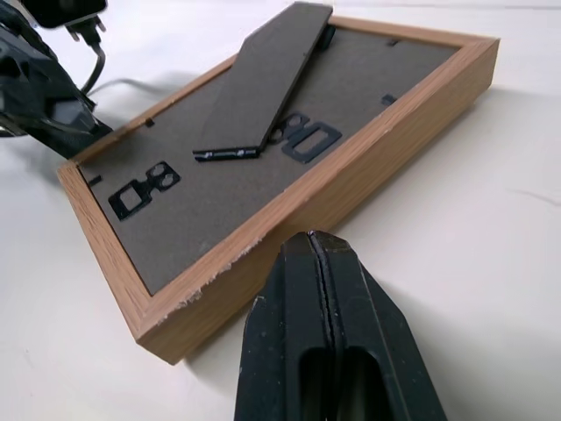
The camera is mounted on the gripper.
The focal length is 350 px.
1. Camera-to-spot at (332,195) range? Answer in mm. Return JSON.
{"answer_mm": 116}
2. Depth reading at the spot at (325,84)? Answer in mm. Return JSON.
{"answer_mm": 152}
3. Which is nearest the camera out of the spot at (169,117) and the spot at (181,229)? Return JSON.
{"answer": "spot at (181,229)"}
